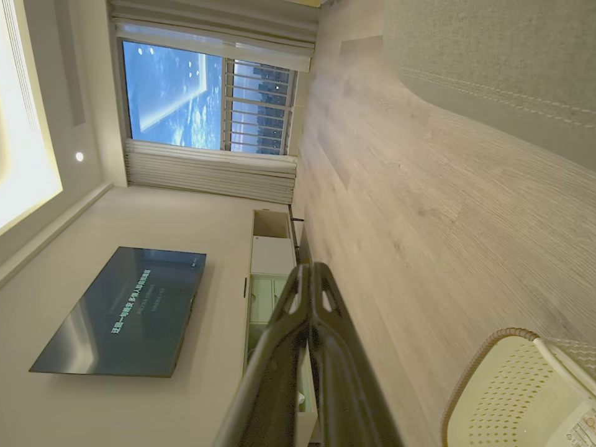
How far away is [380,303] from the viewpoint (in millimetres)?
1143

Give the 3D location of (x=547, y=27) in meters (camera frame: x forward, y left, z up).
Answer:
(0.194, -0.167, 0.131)

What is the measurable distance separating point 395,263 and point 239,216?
2.67m

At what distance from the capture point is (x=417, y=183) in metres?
0.95

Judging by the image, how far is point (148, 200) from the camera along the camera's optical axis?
140.37 inches

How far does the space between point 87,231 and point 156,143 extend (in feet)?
4.44

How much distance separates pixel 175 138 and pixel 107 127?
716mm

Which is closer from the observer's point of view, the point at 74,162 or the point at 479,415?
the point at 479,415

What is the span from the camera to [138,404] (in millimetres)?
1568

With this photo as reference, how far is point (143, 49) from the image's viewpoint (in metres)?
3.36

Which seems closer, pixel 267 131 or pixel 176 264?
pixel 176 264

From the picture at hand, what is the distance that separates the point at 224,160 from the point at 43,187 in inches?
69.19

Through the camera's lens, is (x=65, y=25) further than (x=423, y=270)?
Yes

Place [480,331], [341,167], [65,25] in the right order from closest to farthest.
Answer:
[480,331] < [341,167] < [65,25]

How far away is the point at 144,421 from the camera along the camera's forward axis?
4.915 feet

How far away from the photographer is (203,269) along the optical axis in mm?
2518

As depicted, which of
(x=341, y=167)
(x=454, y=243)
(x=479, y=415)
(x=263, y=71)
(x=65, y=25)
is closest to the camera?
(x=479, y=415)

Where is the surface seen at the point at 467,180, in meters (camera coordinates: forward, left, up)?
(0.715, -0.400, 0.100)

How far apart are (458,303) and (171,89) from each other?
379.4 cm

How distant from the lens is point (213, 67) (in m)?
3.49

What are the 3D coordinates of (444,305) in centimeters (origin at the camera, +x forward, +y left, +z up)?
(76.2, -36.7, -20.7)

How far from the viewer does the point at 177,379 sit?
1708 mm

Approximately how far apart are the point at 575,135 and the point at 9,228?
3355mm
